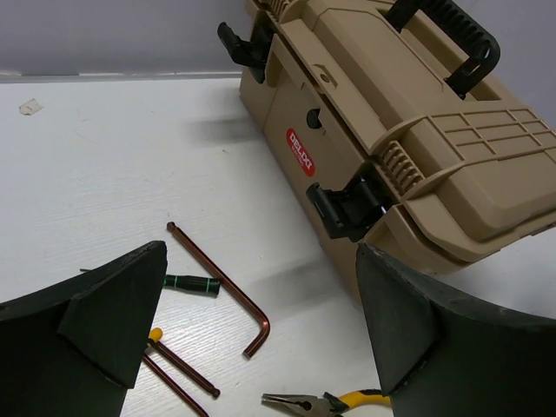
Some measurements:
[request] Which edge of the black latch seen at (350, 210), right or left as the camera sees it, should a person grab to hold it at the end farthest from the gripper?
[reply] right
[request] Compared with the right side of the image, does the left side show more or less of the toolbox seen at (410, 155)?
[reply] less
